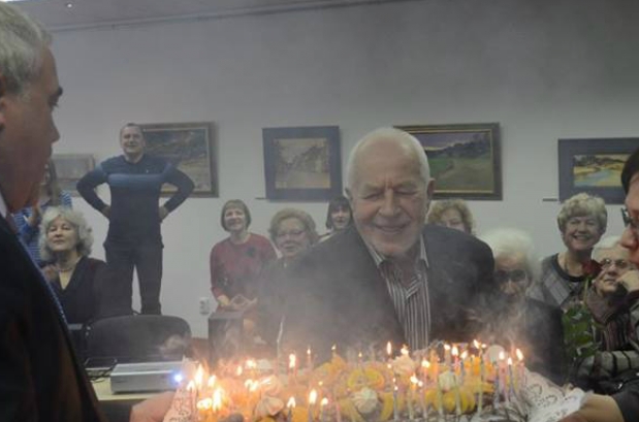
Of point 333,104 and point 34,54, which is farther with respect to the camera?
point 333,104

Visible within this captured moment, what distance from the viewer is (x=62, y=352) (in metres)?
1.24

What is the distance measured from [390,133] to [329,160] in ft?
16.6

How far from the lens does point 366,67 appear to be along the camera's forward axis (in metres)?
6.95

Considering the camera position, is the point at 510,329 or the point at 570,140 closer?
the point at 510,329

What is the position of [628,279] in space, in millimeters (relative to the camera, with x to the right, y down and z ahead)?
(1223, 270, 3344)

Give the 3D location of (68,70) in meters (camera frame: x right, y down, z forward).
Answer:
(-2.28, -1.28, 8.17)

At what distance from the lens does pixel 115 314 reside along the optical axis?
485 centimetres

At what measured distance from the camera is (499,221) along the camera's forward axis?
22.2ft

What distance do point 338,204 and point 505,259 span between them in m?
2.41

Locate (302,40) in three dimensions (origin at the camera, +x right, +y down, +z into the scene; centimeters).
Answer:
(-13, -140, 718)

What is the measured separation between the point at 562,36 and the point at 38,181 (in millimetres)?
5748

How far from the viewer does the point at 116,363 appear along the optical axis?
13.1ft

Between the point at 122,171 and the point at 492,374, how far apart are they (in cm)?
582

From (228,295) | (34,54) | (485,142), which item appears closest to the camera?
(34,54)

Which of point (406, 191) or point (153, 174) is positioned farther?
point (153, 174)

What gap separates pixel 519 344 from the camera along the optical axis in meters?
2.82

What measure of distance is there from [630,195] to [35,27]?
105cm

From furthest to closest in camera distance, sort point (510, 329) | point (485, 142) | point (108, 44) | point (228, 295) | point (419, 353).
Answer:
point (108, 44) > point (485, 142) > point (228, 295) > point (510, 329) > point (419, 353)

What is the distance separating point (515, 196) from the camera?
6.76 m

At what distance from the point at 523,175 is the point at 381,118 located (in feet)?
4.08

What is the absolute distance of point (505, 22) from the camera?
6.57 m

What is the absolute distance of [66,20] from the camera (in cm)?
801
